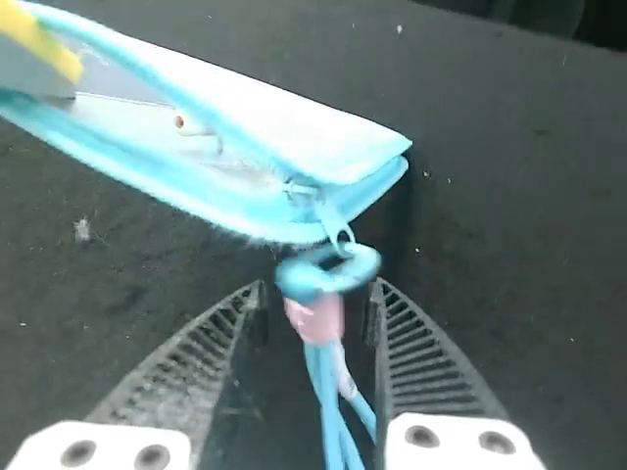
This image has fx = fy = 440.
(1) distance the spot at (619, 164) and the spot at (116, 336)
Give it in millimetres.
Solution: Close to 300 mm.
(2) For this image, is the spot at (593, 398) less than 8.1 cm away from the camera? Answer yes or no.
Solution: no
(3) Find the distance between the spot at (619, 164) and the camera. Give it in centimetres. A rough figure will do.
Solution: The depth is 26 cm.
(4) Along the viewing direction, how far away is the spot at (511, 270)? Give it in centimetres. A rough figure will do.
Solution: The spot at (511, 270) sits about 23 cm away.
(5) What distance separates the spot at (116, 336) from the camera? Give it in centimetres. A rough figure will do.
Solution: 23 cm, roughly.
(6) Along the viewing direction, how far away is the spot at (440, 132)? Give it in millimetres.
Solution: 295 mm from the camera.
